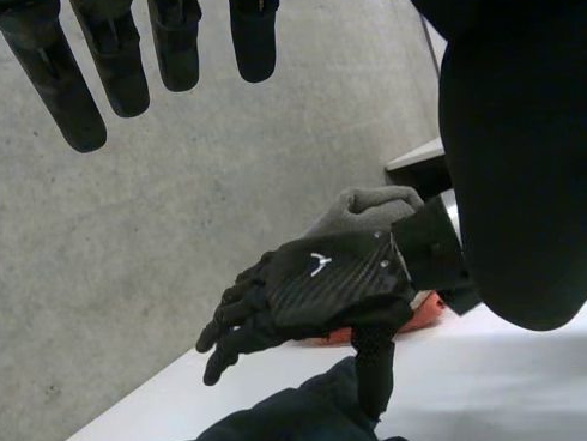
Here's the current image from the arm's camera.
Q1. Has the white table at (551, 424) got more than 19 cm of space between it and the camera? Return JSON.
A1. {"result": true}

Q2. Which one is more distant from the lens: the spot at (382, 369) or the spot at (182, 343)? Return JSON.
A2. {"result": "spot at (182, 343)"}

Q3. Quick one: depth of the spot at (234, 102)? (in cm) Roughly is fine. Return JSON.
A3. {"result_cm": 114}

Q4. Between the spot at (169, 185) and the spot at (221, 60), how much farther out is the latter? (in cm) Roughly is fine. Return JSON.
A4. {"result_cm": 21}

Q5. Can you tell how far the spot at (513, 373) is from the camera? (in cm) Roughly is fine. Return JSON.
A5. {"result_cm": 46}

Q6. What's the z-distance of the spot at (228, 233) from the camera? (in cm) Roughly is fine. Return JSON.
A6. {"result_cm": 103}

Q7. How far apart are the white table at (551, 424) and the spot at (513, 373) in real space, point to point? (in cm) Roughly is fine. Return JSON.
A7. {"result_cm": 9}

